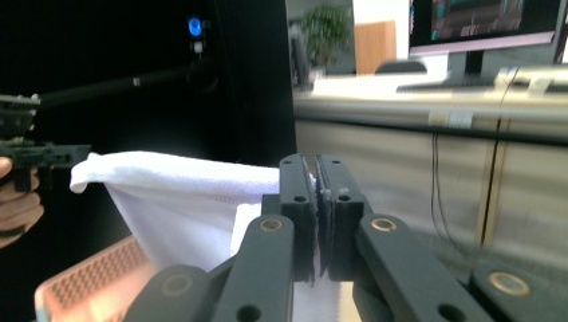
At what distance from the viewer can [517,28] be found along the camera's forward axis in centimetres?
127.8

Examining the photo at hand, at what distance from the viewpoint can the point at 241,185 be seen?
0.493 ft

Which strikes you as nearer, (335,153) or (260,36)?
(260,36)

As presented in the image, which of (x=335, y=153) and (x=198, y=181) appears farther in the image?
(x=335, y=153)

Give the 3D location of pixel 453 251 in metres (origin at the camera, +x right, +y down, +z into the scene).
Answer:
(0.825, 0.434, 1.395)

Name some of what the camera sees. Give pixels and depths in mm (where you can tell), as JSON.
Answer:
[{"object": "basket", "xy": [87, 285], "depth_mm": 621}, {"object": "towel", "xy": [181, 201]}]

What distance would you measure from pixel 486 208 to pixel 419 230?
1.131ft

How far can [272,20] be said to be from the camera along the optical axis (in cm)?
121.8

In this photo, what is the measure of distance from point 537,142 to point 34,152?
130.0 centimetres

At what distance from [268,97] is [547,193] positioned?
4.053ft

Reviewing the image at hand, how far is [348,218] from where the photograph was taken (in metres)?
0.078

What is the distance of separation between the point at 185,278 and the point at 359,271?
44 mm

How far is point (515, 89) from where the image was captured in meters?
1.188

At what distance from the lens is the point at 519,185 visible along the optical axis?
122.1 centimetres

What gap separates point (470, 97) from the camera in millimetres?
1176

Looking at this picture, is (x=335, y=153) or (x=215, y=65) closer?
(x=215, y=65)

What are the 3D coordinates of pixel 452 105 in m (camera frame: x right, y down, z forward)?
(0.695, -0.231, 1.186)

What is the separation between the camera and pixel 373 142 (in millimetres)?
1604
